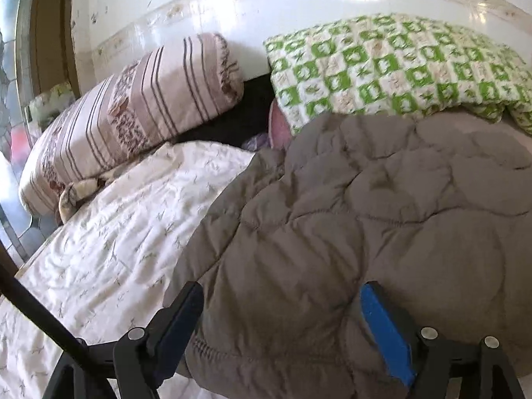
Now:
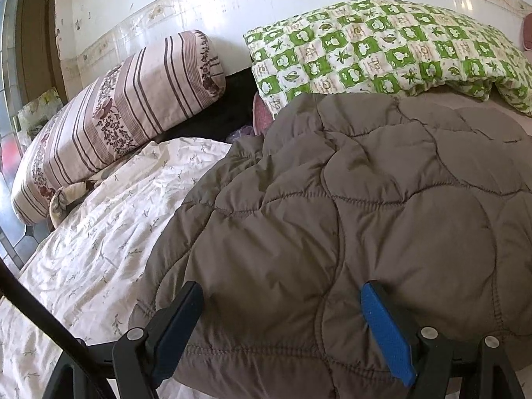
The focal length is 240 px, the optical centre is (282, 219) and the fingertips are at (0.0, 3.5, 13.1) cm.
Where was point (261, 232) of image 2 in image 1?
[290, 246]
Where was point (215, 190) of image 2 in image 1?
[241, 202]
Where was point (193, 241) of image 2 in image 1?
[221, 253]
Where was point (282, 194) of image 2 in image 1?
[308, 210]
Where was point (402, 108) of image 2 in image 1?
[420, 132]
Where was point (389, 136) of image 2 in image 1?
[409, 160]
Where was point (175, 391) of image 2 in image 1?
[194, 396]
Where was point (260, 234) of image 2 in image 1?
[289, 248]
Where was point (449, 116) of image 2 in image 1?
[464, 142]
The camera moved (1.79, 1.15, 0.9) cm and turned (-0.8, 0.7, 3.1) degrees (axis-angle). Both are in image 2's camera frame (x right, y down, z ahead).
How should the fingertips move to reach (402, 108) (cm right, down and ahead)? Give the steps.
In image 1: (420, 132)
Lens distortion: too large to triangulate
Depth by eye ≈ 21.1 cm
Right of the camera ≈ 12.6 cm
Down from the camera ≈ -11.8 cm
From the fingertips = (right, down, depth) - fingertips = (12.6, -11.8, 21.1) - (0.0, 3.5, 13.1) = (12.6, -15.3, 8.0) cm
Would the fingertips close on that exact spot? no
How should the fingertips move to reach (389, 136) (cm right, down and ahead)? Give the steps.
In image 1: (409, 160)
Lens distortion: too large to triangulate
Depth by eye ≈ 17.9 cm
Right of the camera ≈ 8.9 cm
Down from the camera ≈ -6.9 cm
From the fingertips = (right, down, depth) - fingertips = (8.9, -6.9, 17.9) - (0.0, 3.5, 13.1) = (8.9, -10.4, 4.8) cm
Would the fingertips close on that exact spot? no
